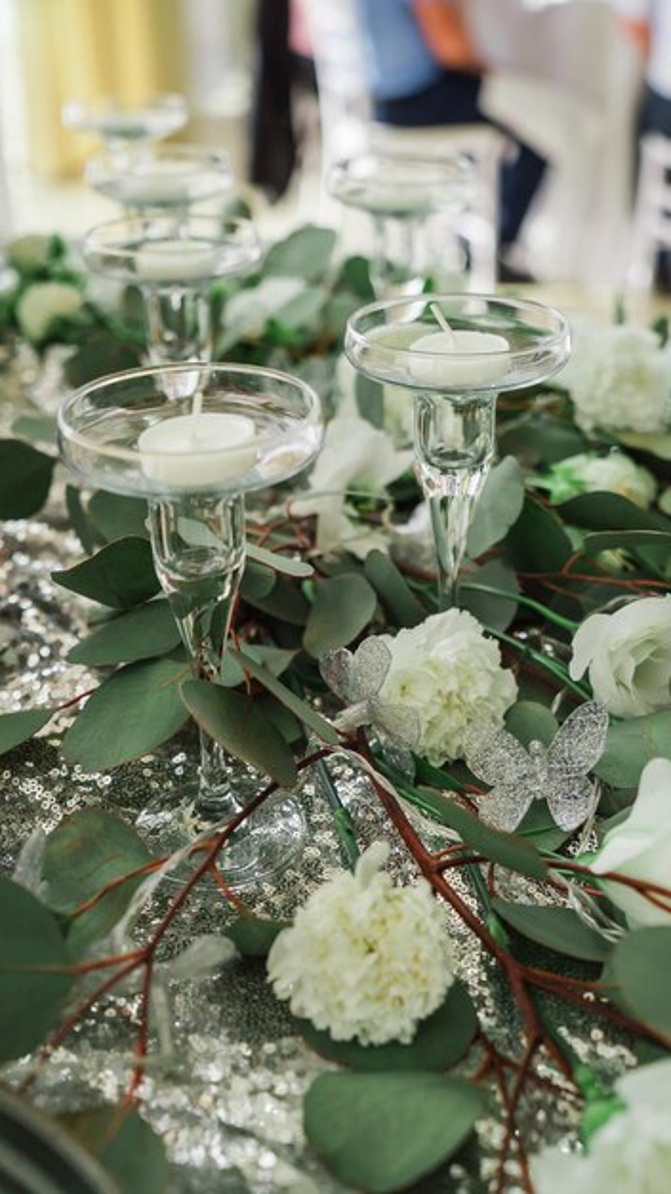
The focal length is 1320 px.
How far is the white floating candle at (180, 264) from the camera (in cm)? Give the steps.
Edge pixels: (134, 260), (215, 260)
True span ≈ 6.6 cm
Apparent span = 215 - 134 = 81 px
Depth = focal length * true span / apparent span = 1320 * 6.6 / 81 = 107.6 cm
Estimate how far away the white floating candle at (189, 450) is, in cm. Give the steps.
Edge pixels: (140, 461), (256, 440)
True span ≈ 5.3 cm
Apparent span = sqrt((256 - 140)^2 + (461 - 440)^2) = 118 px
Depth = focal length * true span / apparent span = 1320 * 5.3 / 118 = 59.3 cm
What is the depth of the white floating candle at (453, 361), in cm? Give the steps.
Edge pixels: (407, 359), (511, 359)
True span ≈ 5.6 cm
Apparent span = 511 - 407 = 104 px
Depth = focal length * true span / apparent span = 1320 * 5.6 / 104 = 71.1 cm
